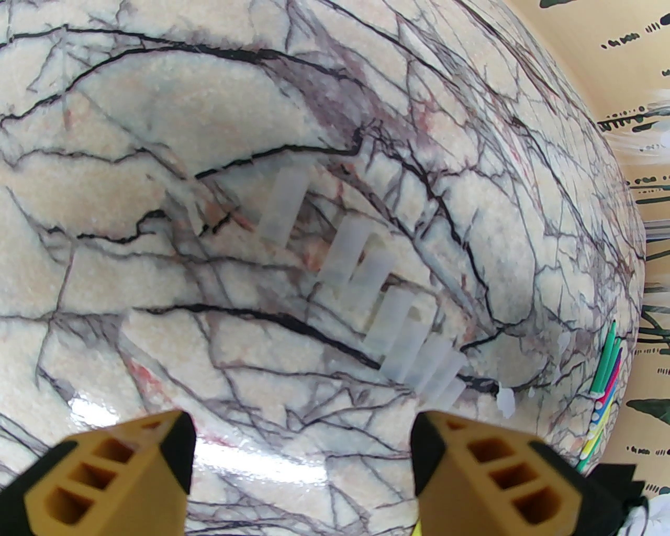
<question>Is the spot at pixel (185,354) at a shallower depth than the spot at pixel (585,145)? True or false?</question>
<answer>True</answer>
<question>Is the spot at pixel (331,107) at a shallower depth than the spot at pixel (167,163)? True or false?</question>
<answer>False</answer>
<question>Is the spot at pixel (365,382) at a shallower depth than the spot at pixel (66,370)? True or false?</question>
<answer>False</answer>
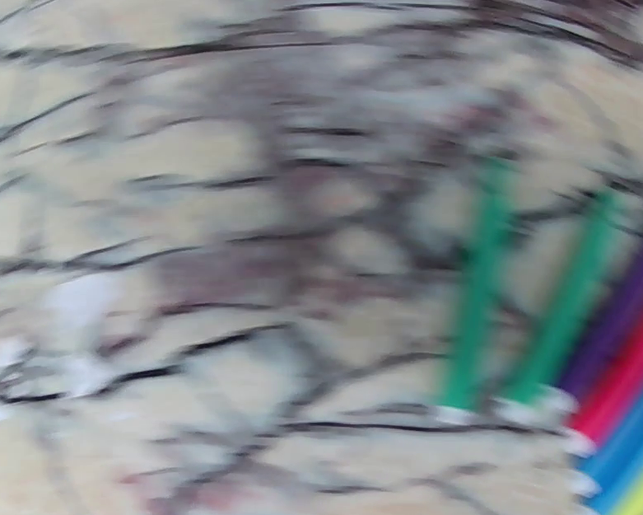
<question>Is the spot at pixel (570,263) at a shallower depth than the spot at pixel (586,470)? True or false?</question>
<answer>False</answer>
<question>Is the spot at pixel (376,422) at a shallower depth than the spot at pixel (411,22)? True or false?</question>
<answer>True</answer>
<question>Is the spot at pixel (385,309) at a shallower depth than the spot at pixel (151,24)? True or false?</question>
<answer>True</answer>
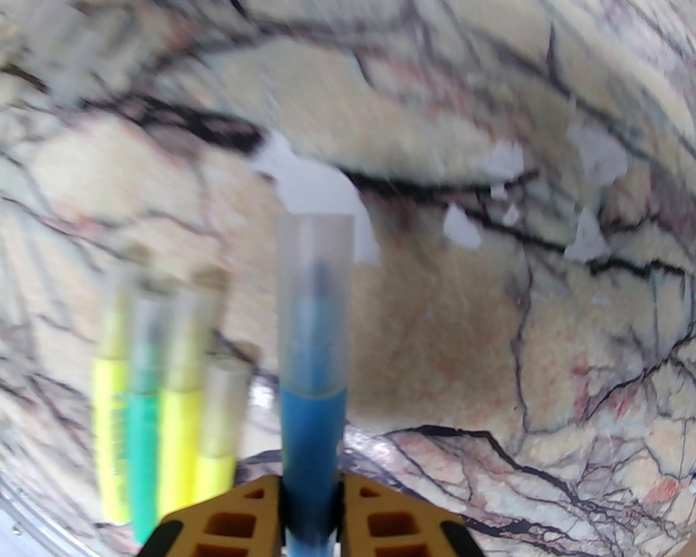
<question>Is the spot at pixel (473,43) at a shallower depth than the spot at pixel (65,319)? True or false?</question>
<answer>True</answer>
